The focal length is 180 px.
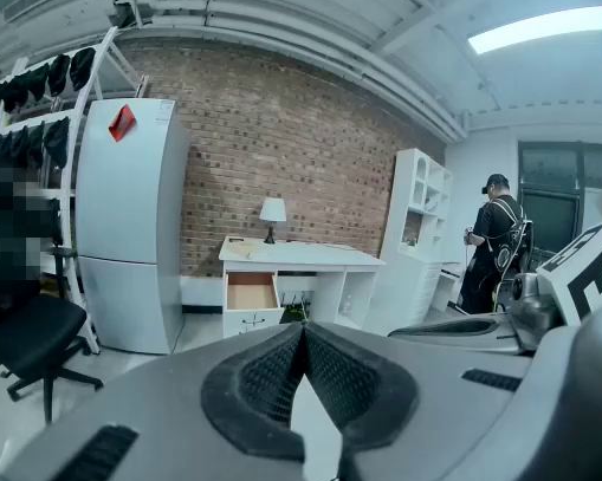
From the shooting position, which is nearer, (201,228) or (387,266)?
(201,228)

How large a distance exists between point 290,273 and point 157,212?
1199 millimetres

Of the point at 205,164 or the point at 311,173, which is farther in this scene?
the point at 311,173

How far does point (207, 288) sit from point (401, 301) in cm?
196.2

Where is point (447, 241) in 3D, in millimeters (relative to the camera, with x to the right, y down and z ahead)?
(2242, 24, 2299)

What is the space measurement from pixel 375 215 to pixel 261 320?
175.0cm

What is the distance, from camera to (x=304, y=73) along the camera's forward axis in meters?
1.379

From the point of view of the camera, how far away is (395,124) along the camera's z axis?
6.207 feet

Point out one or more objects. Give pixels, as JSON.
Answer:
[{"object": "person", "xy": [498, 239]}]

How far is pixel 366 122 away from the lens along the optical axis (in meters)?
1.734

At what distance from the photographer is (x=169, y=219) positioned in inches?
38.61

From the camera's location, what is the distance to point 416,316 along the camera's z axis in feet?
5.555

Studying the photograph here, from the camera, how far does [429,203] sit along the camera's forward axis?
6.626ft

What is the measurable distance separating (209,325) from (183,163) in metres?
1.330

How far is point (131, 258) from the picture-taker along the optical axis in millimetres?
738

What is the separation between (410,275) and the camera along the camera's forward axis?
1.683m

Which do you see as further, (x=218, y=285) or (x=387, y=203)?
(x=387, y=203)

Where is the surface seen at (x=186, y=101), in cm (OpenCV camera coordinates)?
(-95.0, -116.1, 109.8)
